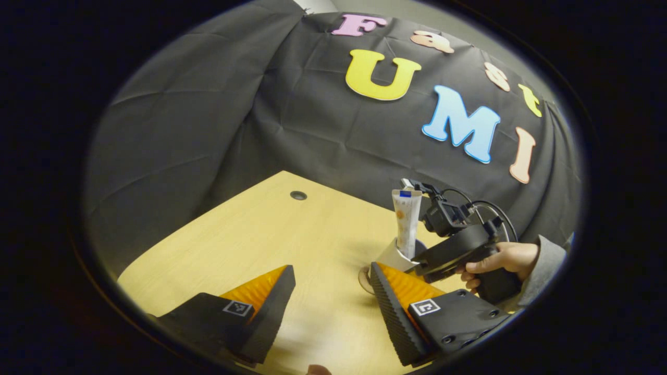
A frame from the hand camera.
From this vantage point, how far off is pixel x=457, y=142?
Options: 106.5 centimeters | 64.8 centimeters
64.8 centimeters

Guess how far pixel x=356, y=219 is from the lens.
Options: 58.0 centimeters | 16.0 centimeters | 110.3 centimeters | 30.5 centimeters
58.0 centimeters

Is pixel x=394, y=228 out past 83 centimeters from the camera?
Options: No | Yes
No

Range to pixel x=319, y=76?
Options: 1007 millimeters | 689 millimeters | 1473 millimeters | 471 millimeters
689 millimeters

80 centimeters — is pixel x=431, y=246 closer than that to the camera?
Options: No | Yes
Yes

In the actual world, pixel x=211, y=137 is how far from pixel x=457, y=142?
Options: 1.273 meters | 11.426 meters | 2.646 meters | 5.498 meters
1.273 meters

